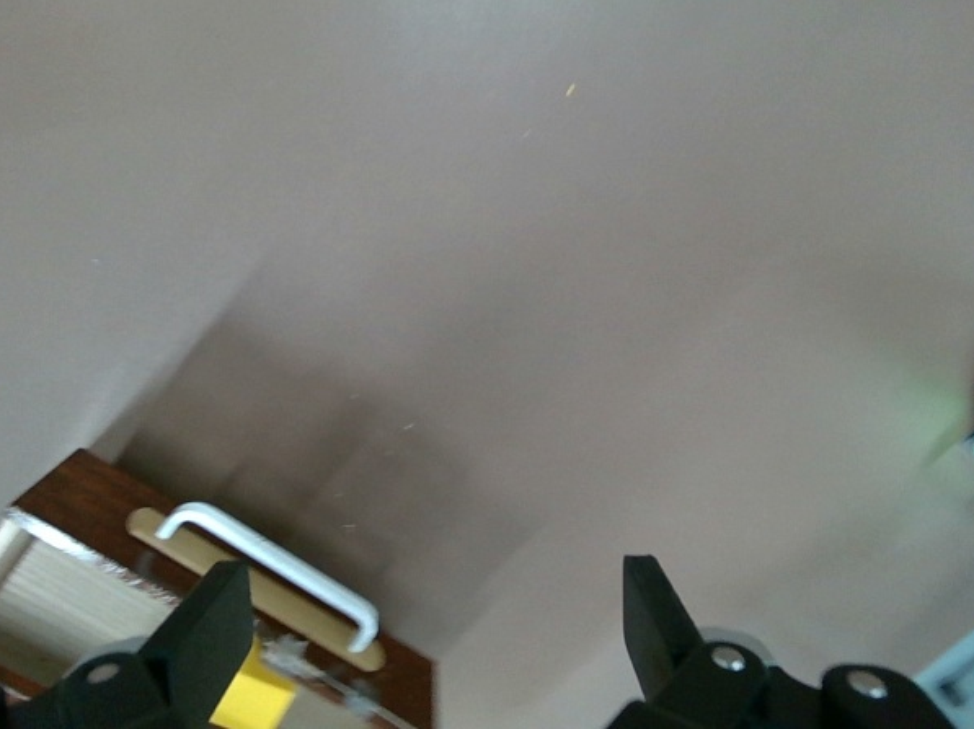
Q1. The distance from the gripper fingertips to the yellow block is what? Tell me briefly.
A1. That's about 0.371 m.

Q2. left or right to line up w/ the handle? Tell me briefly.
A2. The handle? left.

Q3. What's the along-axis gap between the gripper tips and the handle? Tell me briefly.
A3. Looks like 0.251 m.

